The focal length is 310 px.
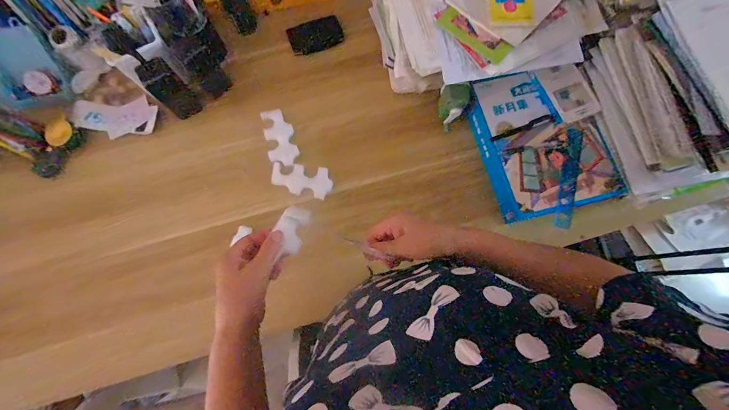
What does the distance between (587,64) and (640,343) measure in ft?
2.050

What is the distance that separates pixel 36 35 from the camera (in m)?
0.660

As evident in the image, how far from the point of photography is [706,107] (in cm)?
47.2

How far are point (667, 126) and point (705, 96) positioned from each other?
0.233ft

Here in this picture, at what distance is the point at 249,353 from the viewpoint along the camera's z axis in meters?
0.352

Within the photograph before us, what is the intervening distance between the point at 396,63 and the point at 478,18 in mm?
165

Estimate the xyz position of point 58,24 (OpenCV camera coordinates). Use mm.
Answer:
(-642, -378, 653)

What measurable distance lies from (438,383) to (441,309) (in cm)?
5.5

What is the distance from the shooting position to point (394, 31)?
61.7cm

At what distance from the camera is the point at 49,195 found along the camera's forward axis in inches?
26.00

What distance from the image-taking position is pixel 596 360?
0.682ft

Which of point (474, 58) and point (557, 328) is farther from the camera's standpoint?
point (474, 58)

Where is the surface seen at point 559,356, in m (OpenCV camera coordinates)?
(0.135, 0.105, 0.215)

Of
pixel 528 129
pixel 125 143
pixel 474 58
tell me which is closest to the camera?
pixel 474 58

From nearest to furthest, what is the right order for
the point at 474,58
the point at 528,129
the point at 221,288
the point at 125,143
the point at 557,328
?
the point at 557,328, the point at 221,288, the point at 474,58, the point at 528,129, the point at 125,143

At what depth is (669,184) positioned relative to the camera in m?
0.595

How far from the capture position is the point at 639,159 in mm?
597

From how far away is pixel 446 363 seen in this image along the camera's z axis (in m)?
0.238

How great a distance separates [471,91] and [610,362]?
0.561m

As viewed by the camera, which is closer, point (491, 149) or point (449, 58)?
point (449, 58)

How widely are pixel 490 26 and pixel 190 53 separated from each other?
611 mm

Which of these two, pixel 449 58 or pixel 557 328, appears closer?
pixel 557 328

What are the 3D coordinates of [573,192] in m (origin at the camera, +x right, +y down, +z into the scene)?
(0.413, -0.024, 0.615)
